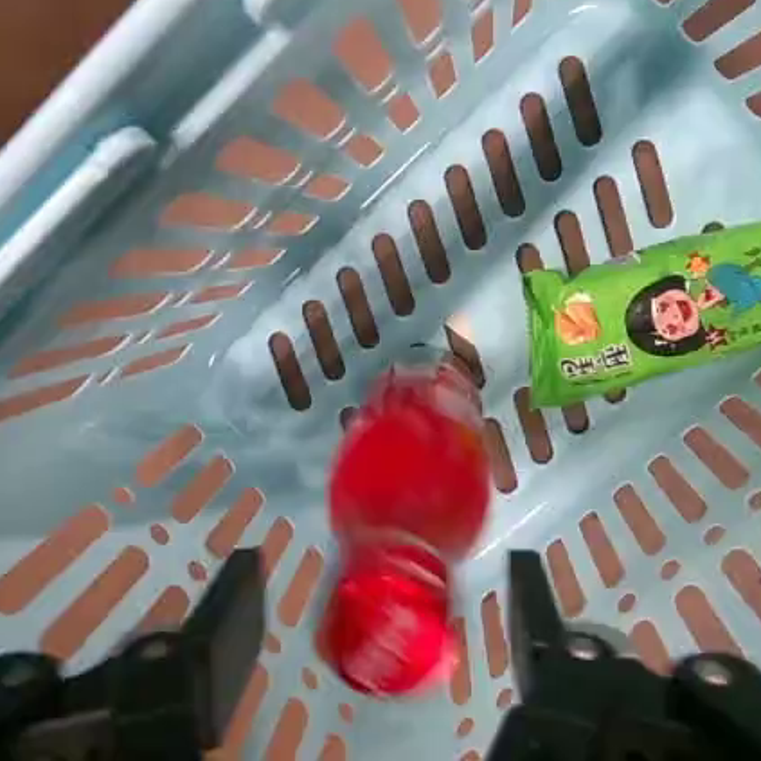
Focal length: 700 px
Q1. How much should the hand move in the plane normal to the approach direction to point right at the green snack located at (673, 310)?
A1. Right by 106 millimetres; up by 49 millimetres.

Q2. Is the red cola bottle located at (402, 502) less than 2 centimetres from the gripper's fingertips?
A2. No.

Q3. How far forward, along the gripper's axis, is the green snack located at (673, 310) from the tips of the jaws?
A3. Approx. 127 millimetres.

